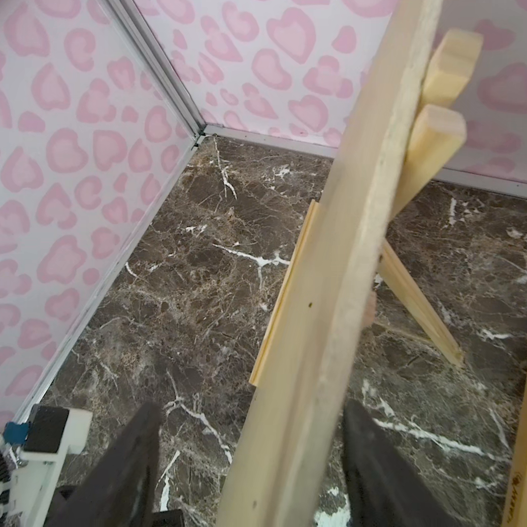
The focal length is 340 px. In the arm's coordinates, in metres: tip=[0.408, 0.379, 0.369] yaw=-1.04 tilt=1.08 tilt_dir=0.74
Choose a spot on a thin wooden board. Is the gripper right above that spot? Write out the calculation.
Thin wooden board: pixel (299, 456)
Going straight down, the gripper lands at: (367, 452)
Gap right in the picture ≈ 0.015 m (measured in the arm's xy plane; from this camera angle, the point appears left of the landing spot)
Gap up in the picture ≈ -0.009 m
Picture right, in the arm's axes = (cos(yaw), sin(yaw)) = (cos(-1.04), sin(-1.04)) = (0.506, -0.862)
Picture up, in the arm's axes = (-sin(yaw), cos(yaw)) = (0.862, 0.506)
Move = gap right × picture right + gap up × picture up = 0.015 × (0.506, -0.862) + (-0.009) × (0.862, 0.506) = (0.000, -0.017) m
Target = tip + move = (0.408, 0.379) + (0.000, -0.017) = (0.408, 0.362) m
Length of the move = √(0.000² + (-0.017)²) = 0.017 m
Lined up (within 0.02 m)? 0.017 < 0.02, so yes
